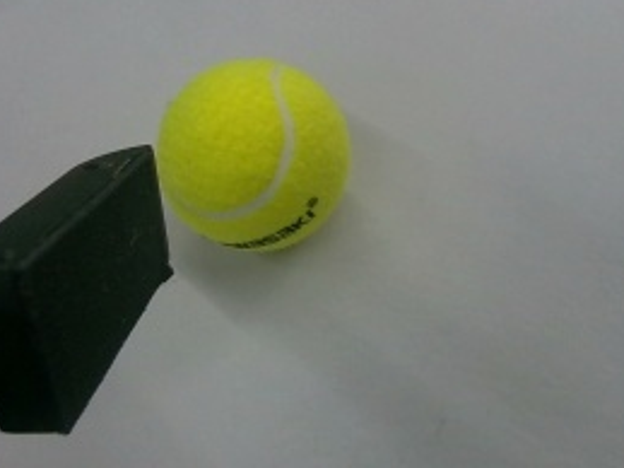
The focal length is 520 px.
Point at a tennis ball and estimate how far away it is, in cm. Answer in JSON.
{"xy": [254, 153], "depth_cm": 15.8}
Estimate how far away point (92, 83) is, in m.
0.259
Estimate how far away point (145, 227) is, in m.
0.087
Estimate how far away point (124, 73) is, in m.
0.263
